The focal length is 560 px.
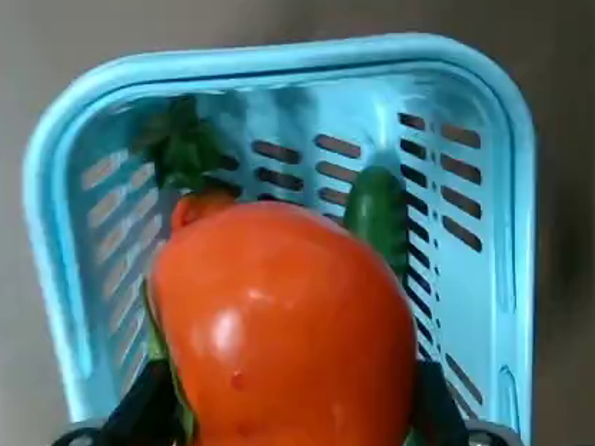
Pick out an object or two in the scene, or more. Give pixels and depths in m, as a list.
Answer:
- green vegetable [372,213]: 0.341 m
- orange-red tomato [285,360]: 0.127 m

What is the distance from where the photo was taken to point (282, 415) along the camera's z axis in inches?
5.07

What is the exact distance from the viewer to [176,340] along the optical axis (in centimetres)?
13.5

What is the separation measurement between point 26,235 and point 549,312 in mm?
376

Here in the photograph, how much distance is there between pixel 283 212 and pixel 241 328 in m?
0.036

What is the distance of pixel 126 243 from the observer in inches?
11.00

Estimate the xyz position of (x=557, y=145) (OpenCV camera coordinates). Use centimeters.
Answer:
(18.5, -5.5, 38.1)

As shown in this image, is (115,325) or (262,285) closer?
(262,285)

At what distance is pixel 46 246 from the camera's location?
0.689 feet

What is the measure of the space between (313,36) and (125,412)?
27.7 centimetres

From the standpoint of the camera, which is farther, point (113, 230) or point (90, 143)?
point (113, 230)

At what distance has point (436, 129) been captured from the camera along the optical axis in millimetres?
288

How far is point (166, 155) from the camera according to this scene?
33.2 centimetres

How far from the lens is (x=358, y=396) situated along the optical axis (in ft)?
0.432

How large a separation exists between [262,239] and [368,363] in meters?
0.039

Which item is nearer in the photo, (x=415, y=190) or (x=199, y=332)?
(x=199, y=332)

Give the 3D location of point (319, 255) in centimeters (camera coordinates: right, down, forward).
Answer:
(0.6, 0.8, 13.7)

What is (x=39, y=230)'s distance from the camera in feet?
0.683
